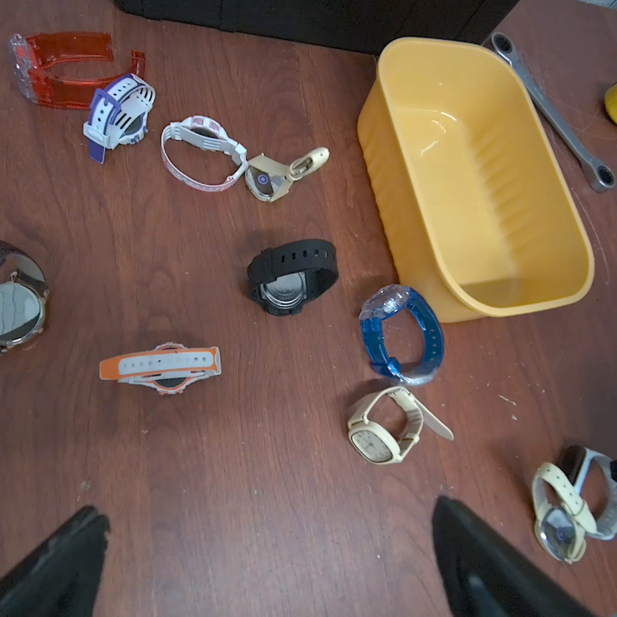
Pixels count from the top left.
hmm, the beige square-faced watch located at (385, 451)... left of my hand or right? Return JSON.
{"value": "right"}
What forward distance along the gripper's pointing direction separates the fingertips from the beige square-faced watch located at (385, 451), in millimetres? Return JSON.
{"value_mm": 120}
